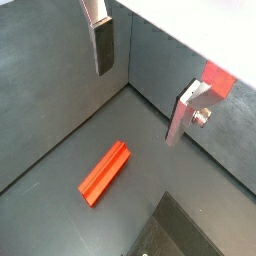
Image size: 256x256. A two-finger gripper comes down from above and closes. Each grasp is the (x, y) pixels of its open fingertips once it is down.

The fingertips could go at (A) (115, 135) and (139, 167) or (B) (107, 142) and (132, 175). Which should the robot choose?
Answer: B

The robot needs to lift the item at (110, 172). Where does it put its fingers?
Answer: [[96, 162], [117, 187]]

